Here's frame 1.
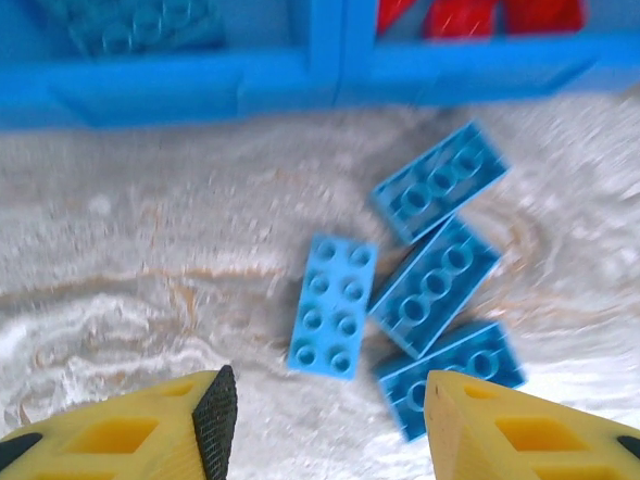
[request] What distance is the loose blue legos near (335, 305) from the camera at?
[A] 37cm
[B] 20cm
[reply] [B] 20cm
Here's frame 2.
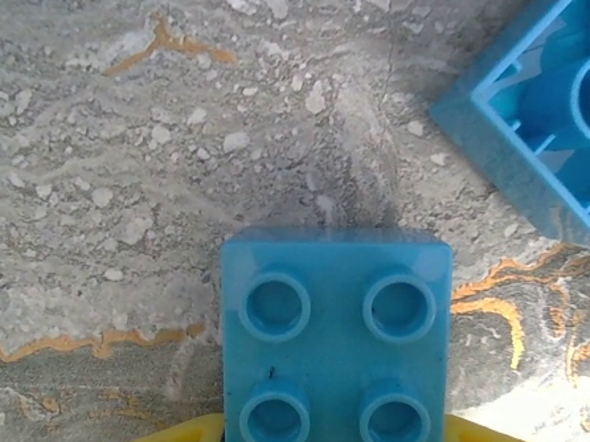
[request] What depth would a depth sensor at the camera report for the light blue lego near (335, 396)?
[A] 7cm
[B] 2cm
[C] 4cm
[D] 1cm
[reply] [A] 7cm
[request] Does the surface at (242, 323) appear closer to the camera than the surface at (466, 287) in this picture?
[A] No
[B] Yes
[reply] [B] Yes
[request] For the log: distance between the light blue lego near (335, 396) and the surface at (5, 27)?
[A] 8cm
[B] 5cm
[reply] [A] 8cm
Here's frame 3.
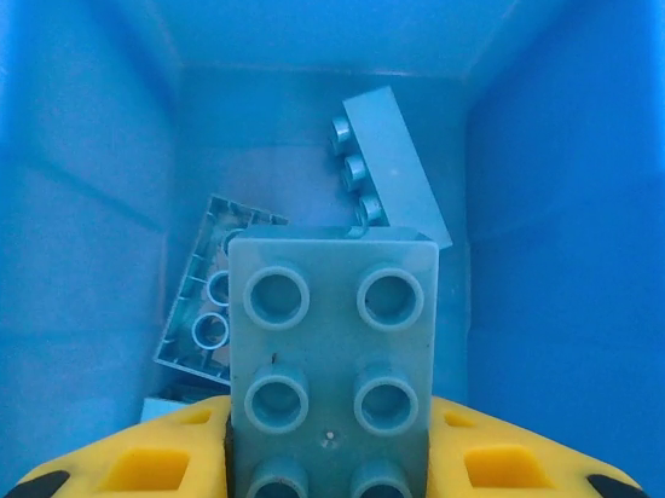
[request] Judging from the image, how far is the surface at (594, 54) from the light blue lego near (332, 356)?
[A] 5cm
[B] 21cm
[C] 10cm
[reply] [C] 10cm
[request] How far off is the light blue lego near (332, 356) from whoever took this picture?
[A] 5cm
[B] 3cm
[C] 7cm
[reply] [C] 7cm
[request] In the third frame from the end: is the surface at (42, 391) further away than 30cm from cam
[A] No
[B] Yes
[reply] [A] No
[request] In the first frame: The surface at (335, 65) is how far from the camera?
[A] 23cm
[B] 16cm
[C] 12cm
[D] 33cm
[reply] [B] 16cm
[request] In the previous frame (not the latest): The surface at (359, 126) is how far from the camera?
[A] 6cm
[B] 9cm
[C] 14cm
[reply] [B] 9cm
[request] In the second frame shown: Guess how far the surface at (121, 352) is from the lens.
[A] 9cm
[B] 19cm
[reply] [A] 9cm
